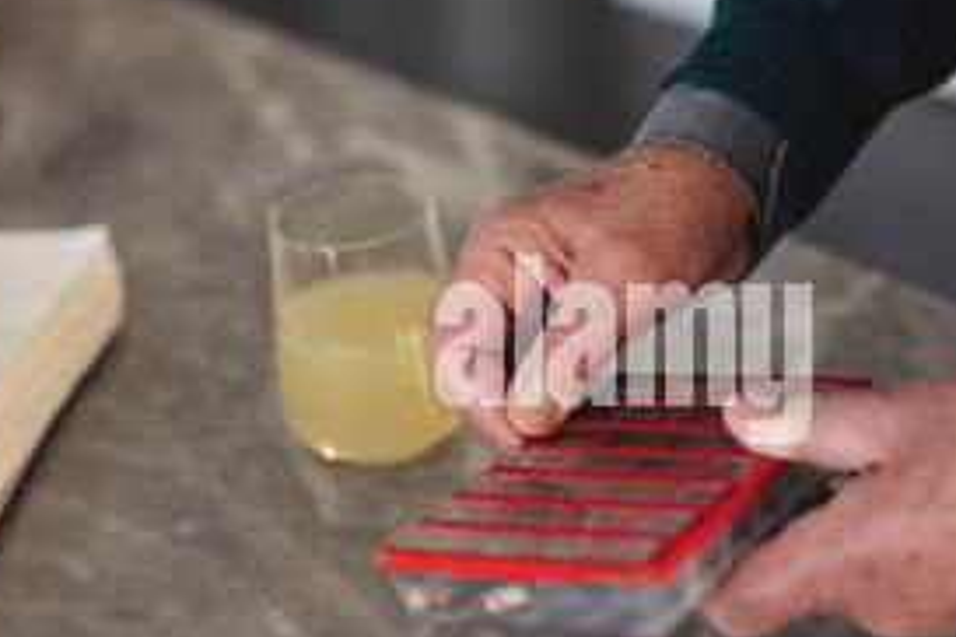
Q1. how wide is the glass of juice near x=358, y=320, more than 4 centimeters?
A1. Yes.

Q2. Please estimate the real-world length of the glass of juice near x=358, y=320, taking its longest visible dimension. Answer in a sentence.
A2. The estimated length of the glass of juice near x=358, y=320 is 11.3 centimeters.

Q3. I need the actual distance from the glass of juice near x=358, y=320 to the red pill organizer near x=604, y=519, not the on-screen one. Answer in a sentence.
A3. The distance separating the glass of juice near x=358, y=320 and the red pill organizer near x=604, y=519 is roughly 23.0 centimeters.

Q4. Of the glass of juice near x=358, y=320 and the red pill organizer near x=604, y=519, which lies nearer to the camera? Answer in a sentence.
A4. Between the glass of juice near x=358, y=320 and the red pill organizer near x=604, y=519, the one that comes first in depth is the red pill organizer.

